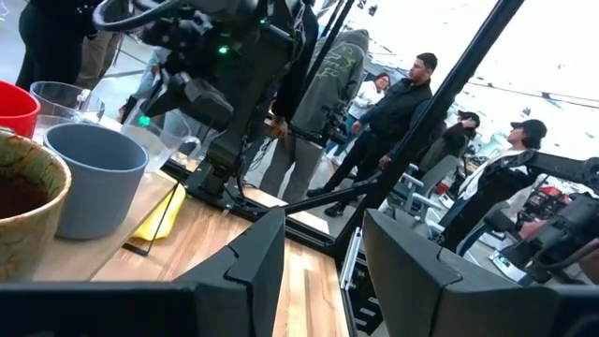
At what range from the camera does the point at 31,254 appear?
183mm

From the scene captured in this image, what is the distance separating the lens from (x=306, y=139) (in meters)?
1.850

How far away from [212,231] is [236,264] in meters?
0.638

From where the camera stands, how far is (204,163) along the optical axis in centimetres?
76.7

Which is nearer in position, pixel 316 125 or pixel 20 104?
pixel 20 104

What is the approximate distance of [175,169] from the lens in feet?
2.554

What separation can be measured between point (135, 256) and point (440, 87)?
68.5 cm

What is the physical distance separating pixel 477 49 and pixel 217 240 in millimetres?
670

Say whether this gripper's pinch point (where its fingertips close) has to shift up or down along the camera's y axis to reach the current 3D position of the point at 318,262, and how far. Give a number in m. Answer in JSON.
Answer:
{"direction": "down", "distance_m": 0.213}

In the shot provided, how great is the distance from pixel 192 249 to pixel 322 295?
0.967 feet

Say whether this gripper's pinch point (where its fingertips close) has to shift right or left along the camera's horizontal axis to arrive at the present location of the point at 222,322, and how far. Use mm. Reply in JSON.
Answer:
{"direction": "left", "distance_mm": 21}

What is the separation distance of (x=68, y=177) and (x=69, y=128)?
0.400 ft

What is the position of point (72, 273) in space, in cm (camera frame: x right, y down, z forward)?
(-20.5, 9.2, 26.8)

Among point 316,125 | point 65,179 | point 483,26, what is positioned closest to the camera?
point 65,179

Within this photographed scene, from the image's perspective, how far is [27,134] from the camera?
28.3 cm

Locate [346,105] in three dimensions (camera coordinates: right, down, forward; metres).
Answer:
(0.268, -0.388, 1.792)

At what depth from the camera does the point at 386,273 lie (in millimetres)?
83

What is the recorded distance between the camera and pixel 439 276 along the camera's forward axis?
0.061 metres

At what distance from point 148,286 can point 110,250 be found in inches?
13.23

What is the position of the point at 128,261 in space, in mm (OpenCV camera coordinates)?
(-281, 147, 488)

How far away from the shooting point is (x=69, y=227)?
0.283 meters

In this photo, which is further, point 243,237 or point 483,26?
point 483,26

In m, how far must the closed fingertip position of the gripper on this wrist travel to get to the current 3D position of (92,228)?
0.287

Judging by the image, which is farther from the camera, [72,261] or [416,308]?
[72,261]

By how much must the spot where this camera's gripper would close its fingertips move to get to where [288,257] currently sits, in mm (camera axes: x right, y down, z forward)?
(-40, 188, 614)

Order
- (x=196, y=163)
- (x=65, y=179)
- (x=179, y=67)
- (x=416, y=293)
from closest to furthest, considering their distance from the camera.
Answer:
(x=416, y=293), (x=65, y=179), (x=179, y=67), (x=196, y=163)

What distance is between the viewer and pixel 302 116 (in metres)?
1.811
